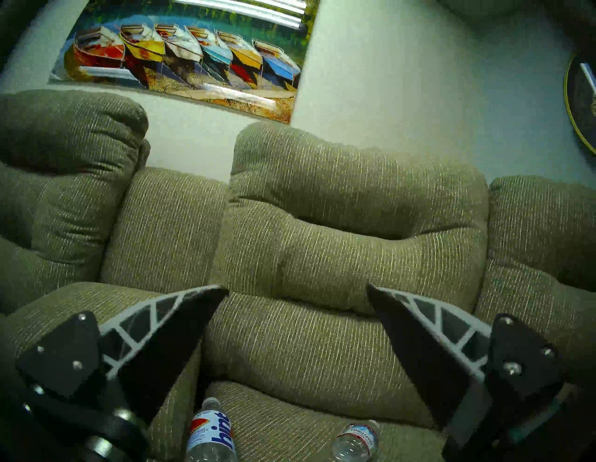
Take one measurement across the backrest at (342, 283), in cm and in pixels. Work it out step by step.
Real size: about 62.1 cm
Endpoints: (317, 408), (371, 149)
Size in pixels = sqrt((371 - 317)^2 + (408 - 149)^2) = 265 px
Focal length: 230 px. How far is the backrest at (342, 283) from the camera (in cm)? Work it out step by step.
Distance from the camera = focal length * real size / size in pixels = 230 * 62.1 / 265 = 53.9 cm
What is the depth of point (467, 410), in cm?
4.9
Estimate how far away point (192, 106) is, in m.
0.88
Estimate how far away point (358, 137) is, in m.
1.06
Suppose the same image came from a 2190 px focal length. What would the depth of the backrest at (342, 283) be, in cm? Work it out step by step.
Distance from the camera = focal length * real size / size in pixels = 2190 * 62.1 / 265 = 513.2 cm
